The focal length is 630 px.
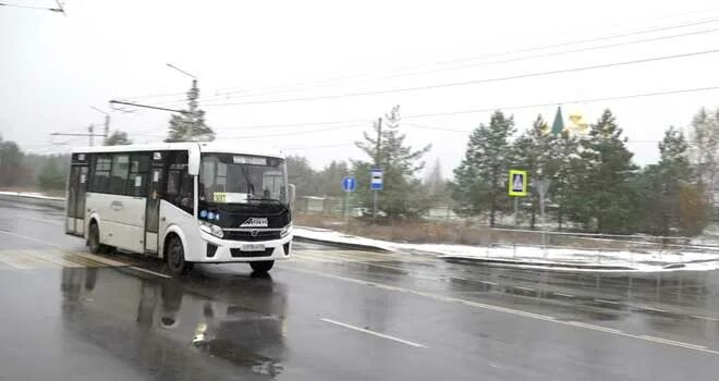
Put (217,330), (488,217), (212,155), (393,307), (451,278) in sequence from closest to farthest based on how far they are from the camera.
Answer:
(217,330)
(393,307)
(212,155)
(451,278)
(488,217)

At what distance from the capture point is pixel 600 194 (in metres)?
42.3

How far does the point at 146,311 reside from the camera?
925 cm

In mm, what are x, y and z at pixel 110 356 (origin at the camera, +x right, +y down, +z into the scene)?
(-2615, 1745, 6660)

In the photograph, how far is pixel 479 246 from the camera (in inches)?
1092

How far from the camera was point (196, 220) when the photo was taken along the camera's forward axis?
12.9 meters

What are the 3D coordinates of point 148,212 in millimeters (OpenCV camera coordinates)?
(-4832, 512, 14531)

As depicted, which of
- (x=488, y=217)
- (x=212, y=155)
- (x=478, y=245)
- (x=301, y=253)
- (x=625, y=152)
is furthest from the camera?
(x=488, y=217)

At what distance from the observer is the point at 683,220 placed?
4041 cm

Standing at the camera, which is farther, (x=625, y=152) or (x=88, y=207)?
(x=625, y=152)

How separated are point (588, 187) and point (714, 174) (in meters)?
17.8

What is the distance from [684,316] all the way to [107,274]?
36.8 feet

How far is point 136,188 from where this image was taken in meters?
15.2

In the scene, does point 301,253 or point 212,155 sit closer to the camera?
point 212,155

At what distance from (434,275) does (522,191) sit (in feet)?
28.6

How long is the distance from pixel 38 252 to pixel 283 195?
7.19m

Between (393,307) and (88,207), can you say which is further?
(88,207)

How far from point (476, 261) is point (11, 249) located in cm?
1427

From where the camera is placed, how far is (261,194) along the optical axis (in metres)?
13.6

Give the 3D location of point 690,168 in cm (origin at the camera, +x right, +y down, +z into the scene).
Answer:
(2375, -160, 4553)

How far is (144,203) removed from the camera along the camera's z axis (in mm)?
14773

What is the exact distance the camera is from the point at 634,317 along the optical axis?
36.7 ft

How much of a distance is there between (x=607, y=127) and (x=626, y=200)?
5.88 meters
